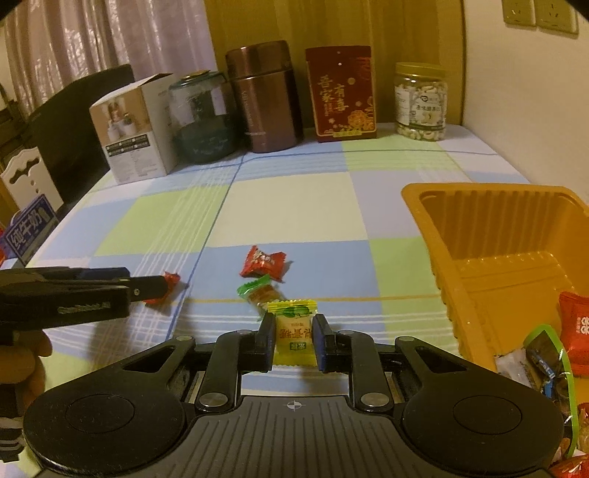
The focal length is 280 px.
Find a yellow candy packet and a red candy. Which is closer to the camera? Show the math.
Yellow candy packet: pixel (295, 349), depth ≈ 12.7 cm
Red candy: pixel (258, 263), depth ≈ 23.4 cm
Depths: 12.7 < 23.4
Answer: yellow candy packet
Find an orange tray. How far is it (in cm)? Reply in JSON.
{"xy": [506, 248], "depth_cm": 20.2}
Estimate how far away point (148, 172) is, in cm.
45.2
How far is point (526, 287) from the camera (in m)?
0.177
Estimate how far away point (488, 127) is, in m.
0.380
